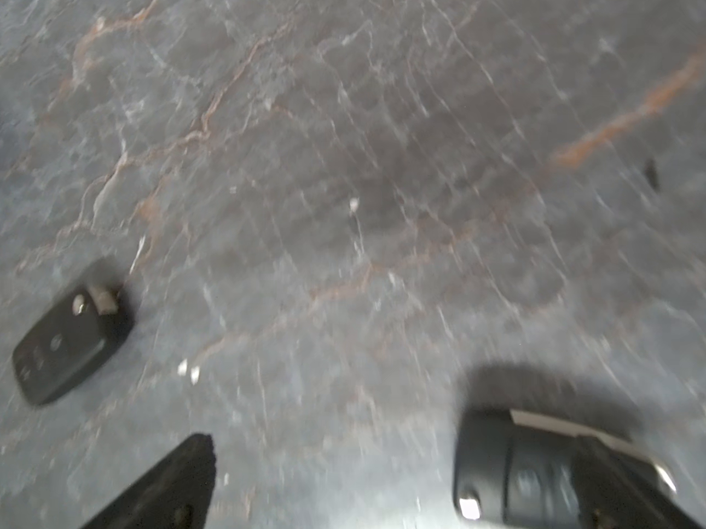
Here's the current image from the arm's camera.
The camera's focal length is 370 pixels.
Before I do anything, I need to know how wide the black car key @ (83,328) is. 3.3 cm
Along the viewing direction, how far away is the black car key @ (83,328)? 16.4 cm
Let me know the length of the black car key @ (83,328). 6.1 cm
